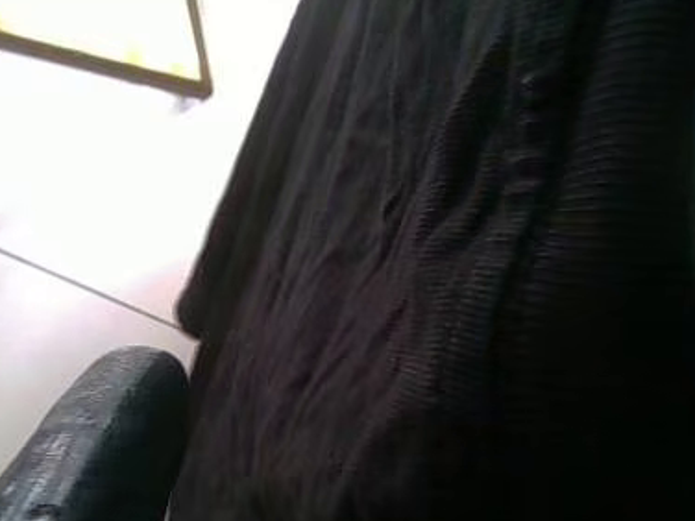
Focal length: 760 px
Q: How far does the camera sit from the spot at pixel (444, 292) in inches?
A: 2.7
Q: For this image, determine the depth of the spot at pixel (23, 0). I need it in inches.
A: 38.8
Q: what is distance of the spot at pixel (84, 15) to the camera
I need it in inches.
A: 38.9
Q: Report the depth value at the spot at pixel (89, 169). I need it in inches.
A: 34.8
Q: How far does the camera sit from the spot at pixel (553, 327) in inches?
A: 2.4
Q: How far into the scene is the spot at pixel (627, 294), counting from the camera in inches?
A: 2.4
